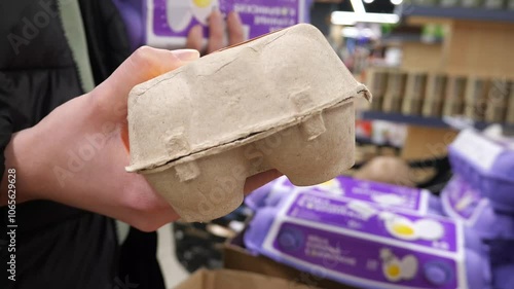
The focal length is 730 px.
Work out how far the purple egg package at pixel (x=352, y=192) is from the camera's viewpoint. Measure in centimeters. 72.7
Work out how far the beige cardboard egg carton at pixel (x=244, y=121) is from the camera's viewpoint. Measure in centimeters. 35.4
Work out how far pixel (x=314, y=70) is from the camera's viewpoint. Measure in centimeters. 35.6
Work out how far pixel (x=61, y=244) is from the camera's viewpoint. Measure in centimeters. 42.4
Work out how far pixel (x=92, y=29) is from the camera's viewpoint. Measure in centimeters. 44.6
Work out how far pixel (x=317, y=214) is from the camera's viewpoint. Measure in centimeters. 66.9
